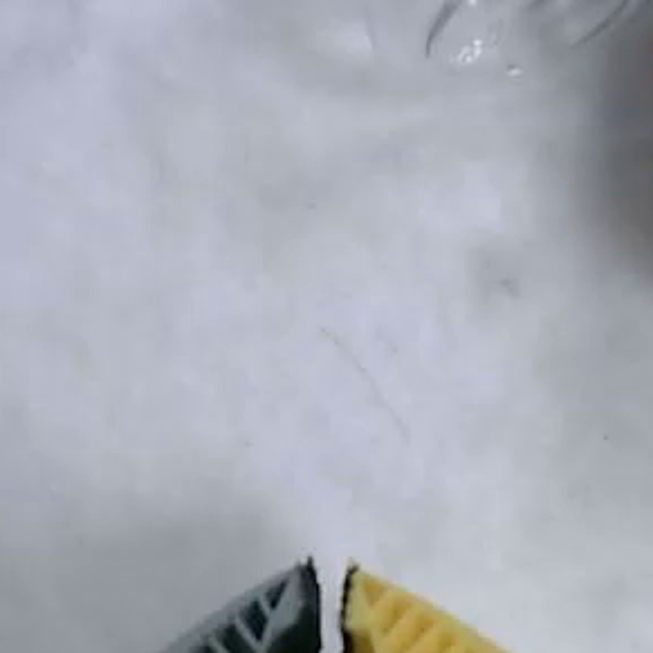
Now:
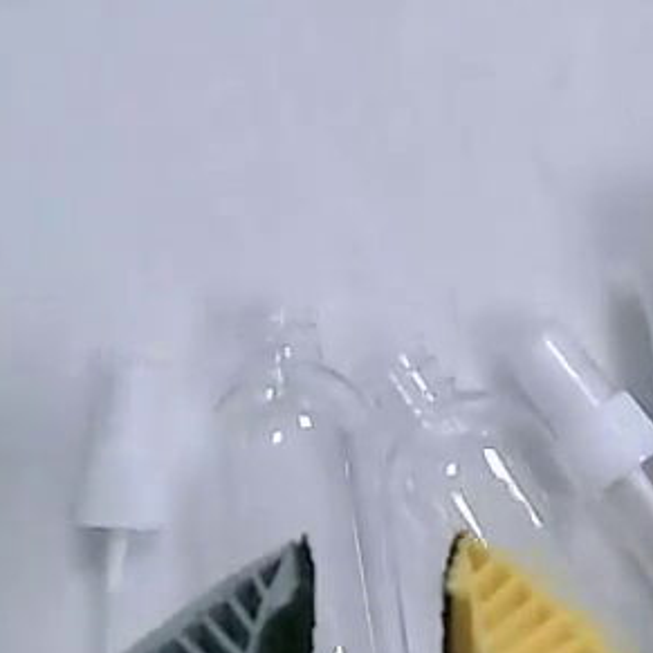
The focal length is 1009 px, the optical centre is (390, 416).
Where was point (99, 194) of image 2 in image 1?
out of view
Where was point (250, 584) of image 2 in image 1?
on the gripper
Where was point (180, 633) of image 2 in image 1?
on the gripper
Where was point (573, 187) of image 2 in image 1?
out of view
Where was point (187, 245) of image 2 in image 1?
out of view
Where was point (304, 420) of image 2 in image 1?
out of view
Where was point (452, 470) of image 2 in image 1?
out of view
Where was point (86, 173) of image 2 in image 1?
out of view
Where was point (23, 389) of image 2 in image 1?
out of view
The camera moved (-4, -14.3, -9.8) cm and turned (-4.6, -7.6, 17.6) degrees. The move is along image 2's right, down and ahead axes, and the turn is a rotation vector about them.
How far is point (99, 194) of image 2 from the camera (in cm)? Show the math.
Same point in image 1: out of view, so can't triangulate
Depth by eye ~ 27.9 cm
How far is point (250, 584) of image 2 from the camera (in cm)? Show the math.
Same point in image 1: it moves with the camera, so can't triangulate
Depth by eye ~ 12.0 cm
